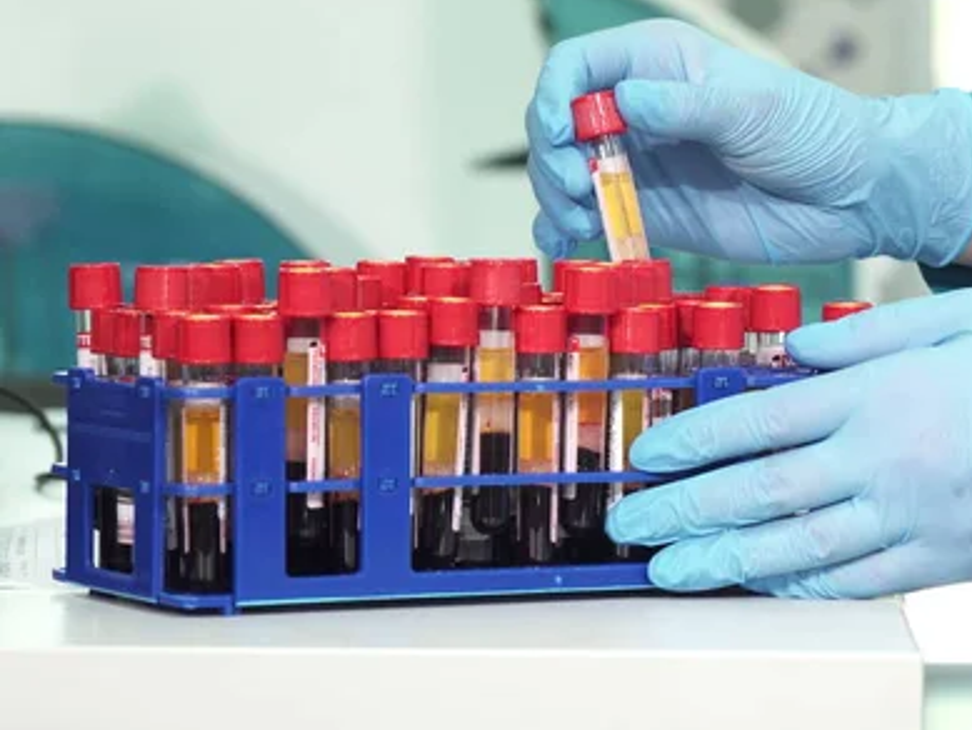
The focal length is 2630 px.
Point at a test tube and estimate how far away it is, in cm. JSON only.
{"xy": [306, 411], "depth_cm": 86.1}
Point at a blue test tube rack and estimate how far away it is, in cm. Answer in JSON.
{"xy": [263, 488], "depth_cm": 84.7}
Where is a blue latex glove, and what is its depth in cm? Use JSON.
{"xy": [963, 446], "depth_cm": 89.5}
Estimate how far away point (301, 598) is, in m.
0.858
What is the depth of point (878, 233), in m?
1.146
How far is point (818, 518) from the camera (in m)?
0.886
